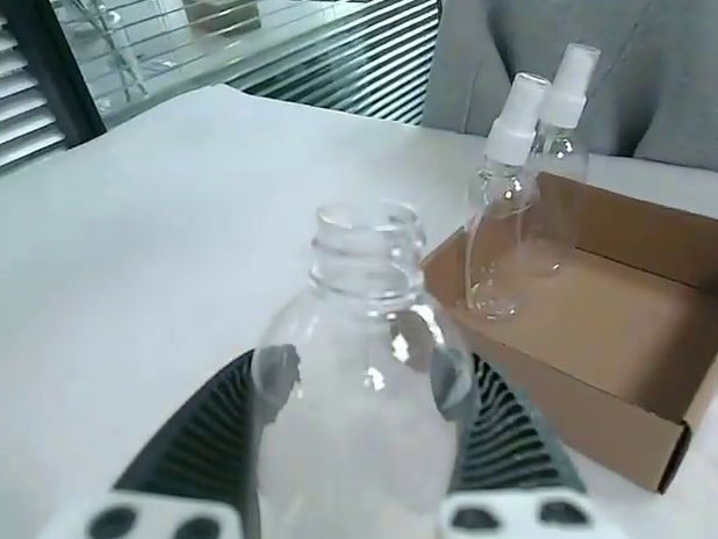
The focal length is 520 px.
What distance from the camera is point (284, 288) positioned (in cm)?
38.4

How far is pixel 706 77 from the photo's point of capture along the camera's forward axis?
0.399 m

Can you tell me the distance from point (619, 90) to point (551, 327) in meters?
0.250

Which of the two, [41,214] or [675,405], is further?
[41,214]

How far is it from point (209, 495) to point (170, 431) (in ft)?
0.047

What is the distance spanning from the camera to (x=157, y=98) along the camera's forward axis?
771mm

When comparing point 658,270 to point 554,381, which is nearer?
point 554,381

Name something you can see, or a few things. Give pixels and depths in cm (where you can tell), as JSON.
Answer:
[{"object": "capped bottles", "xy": [502, 210]}, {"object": "box", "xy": [640, 339], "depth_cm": 30.4}]

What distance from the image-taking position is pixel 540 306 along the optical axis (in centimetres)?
33.6

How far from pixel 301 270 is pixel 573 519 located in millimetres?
334

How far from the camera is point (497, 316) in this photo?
332 millimetres

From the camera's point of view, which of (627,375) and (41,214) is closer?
(627,375)

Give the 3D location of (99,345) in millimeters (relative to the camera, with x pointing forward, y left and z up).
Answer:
(365, 178, -52)

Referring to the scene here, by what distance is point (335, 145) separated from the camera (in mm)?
546

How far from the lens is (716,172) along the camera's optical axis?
0.433m

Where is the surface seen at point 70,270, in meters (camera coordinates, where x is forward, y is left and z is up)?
(0.439, 0.237, 0.000)

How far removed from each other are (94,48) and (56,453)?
581 mm

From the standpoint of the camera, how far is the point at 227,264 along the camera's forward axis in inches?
16.34
